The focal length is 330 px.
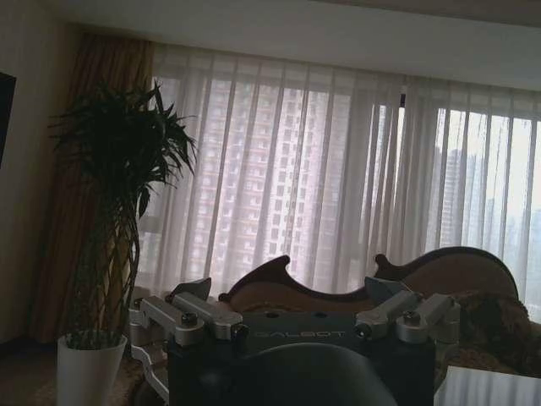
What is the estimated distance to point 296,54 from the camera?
2.337m

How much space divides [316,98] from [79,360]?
2234mm

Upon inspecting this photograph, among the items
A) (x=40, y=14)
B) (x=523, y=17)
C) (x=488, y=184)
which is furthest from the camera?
(x=488, y=184)

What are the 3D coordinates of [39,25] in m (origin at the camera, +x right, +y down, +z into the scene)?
(-1.424, -1.107, 2.022)

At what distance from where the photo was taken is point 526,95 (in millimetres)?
2597

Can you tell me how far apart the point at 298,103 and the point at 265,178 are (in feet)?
2.087

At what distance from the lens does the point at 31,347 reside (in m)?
2.215

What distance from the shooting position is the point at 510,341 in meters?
1.542

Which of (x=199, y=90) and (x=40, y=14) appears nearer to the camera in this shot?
(x=40, y=14)

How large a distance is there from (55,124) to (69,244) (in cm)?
80.9

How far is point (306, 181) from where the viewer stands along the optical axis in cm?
250.6

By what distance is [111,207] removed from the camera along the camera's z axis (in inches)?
68.51

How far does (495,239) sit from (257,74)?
2.202m

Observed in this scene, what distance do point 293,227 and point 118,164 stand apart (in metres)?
1.278

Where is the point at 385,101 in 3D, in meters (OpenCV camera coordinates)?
(0.875, -0.820, 2.571)

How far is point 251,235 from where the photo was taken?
2468 mm

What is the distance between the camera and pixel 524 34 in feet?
5.730

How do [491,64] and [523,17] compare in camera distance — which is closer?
[523,17]

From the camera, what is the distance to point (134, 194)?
1.781 meters

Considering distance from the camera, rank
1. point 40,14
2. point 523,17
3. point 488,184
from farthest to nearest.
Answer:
point 488,184, point 40,14, point 523,17

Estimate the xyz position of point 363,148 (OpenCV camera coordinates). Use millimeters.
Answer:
(688, -447, 2538)

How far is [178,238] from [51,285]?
34.93 inches

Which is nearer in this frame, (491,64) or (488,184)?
(491,64)
